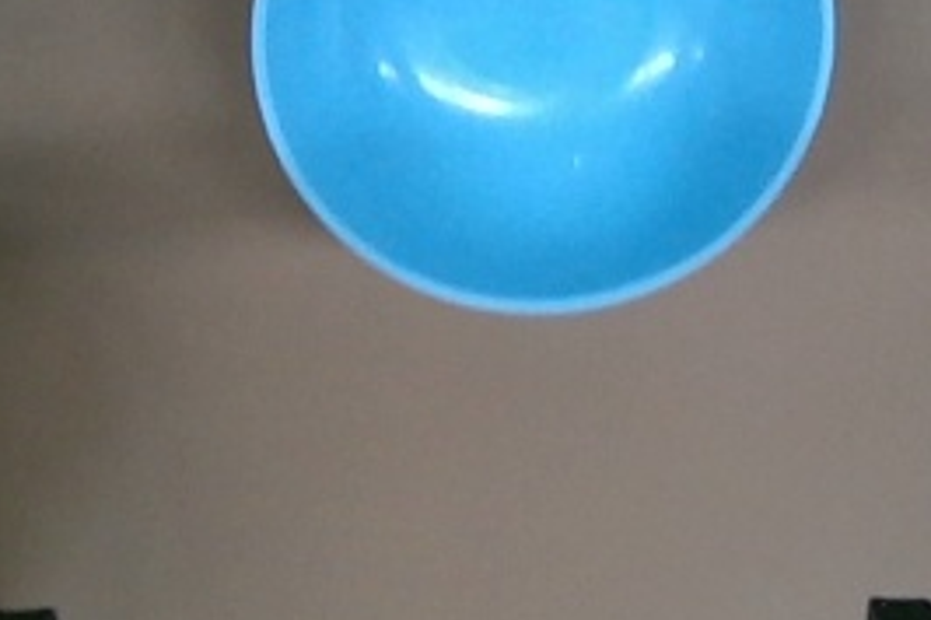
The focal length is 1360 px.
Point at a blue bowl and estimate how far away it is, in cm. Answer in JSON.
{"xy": [540, 22], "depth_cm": 35.2}
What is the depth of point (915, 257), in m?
0.405
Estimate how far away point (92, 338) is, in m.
0.390
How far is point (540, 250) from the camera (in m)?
0.348
